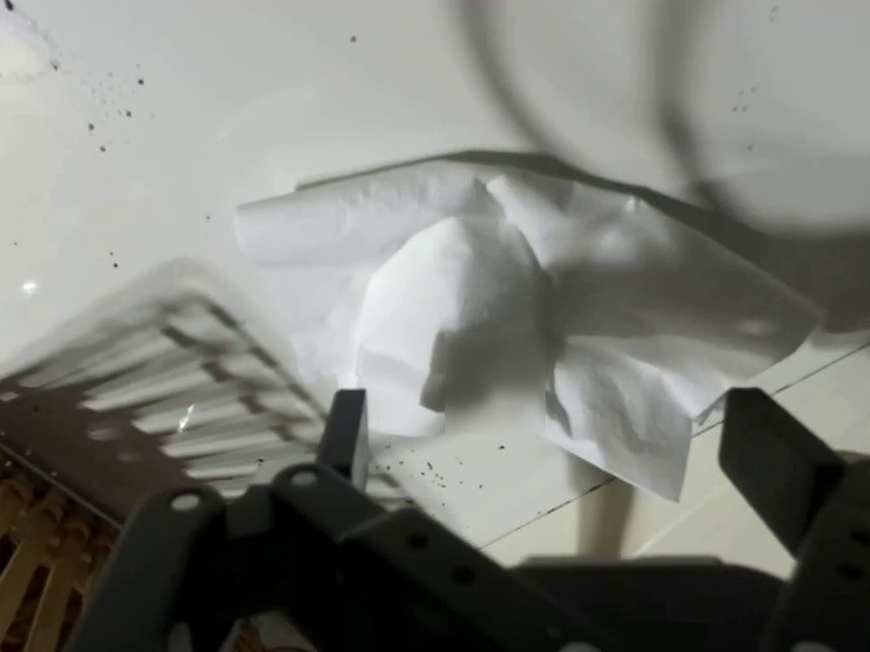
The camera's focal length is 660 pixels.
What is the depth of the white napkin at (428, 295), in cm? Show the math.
Physical size ≈ 15.4 cm
Edges: (246, 253), (759, 372)
Size in the image = sqrt((759 - 246)^2 + (372 - 253)^2) = 527 px
Distance from the camera = focal length * physical size / size in the image = 660 * 15.4 / 527 = 19.3 cm
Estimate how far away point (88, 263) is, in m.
0.208
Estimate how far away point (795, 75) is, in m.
0.163
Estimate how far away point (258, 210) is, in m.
0.191
